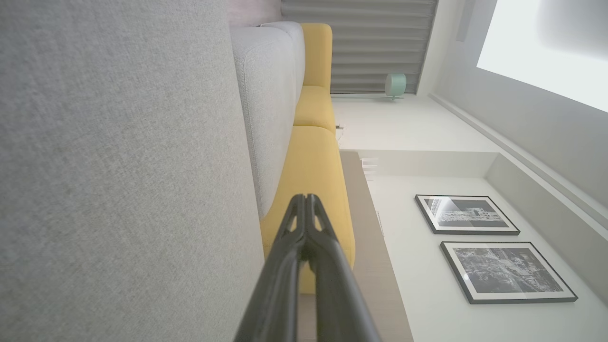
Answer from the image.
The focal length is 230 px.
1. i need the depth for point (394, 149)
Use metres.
Roughly 2.084 metres
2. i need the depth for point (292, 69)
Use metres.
Roughly 1.259 metres
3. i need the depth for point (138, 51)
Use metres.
Roughly 0.158 metres
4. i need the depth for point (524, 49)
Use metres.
Roughly 2.077 metres
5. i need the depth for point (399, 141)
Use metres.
Roughly 2.220 metres
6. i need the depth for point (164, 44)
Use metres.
Roughly 0.185 metres
